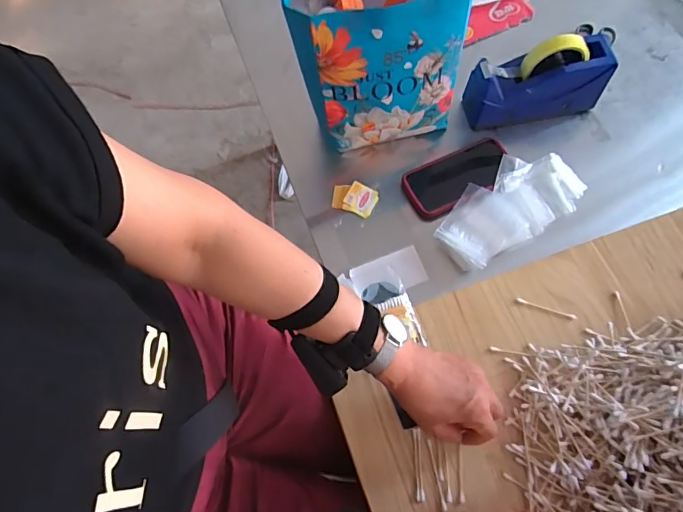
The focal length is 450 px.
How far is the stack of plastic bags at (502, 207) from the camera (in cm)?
66.8
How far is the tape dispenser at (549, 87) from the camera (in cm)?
70.0
